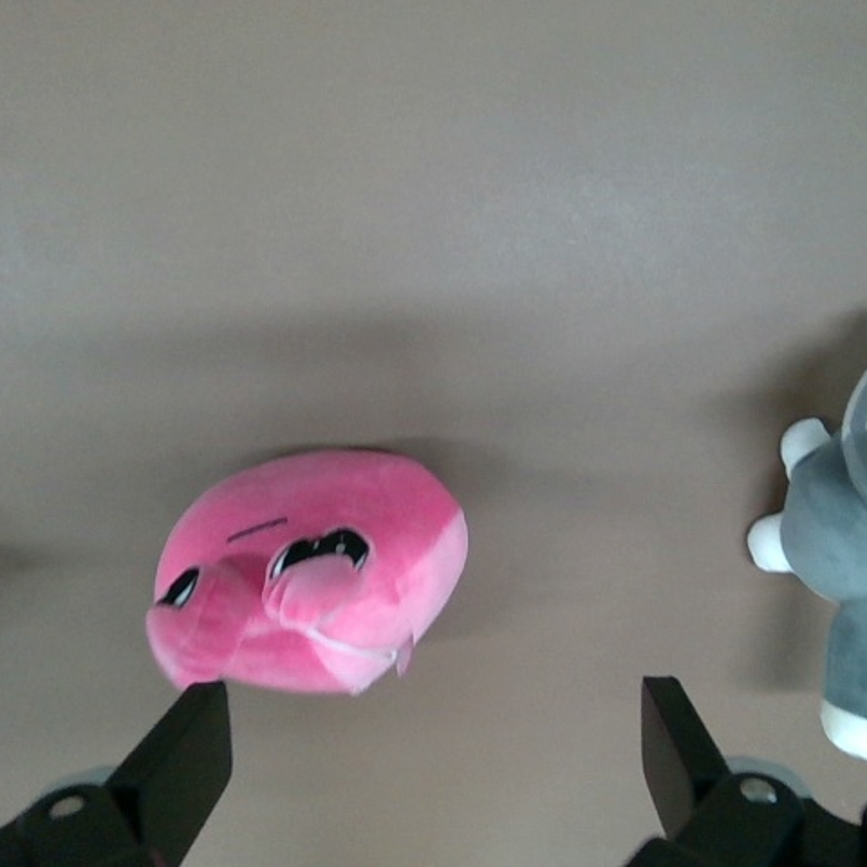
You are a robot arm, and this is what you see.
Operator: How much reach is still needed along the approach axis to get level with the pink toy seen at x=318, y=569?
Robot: 14.7 cm
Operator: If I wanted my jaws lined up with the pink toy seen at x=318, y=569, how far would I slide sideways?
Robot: left by 6.1 cm
